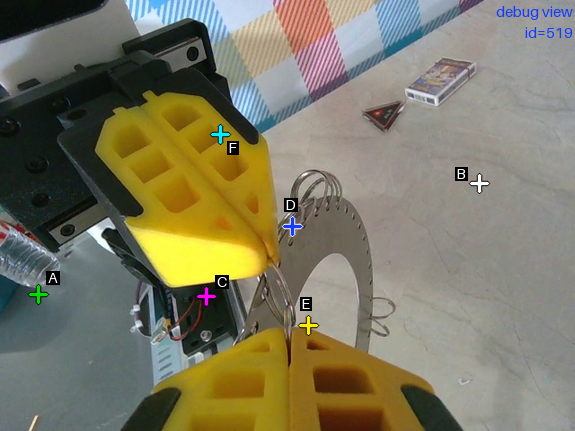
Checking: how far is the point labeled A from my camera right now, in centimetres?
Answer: About 62.8 cm.
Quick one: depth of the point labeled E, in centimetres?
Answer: About 38.7 cm.
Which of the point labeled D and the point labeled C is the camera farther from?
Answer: The point labeled C.
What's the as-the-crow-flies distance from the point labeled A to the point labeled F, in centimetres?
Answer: About 68.6 cm.
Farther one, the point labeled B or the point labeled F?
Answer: The point labeled B.
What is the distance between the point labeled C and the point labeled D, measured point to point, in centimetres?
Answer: About 35.4 cm.
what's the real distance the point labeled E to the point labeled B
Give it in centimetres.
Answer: About 25.9 cm.
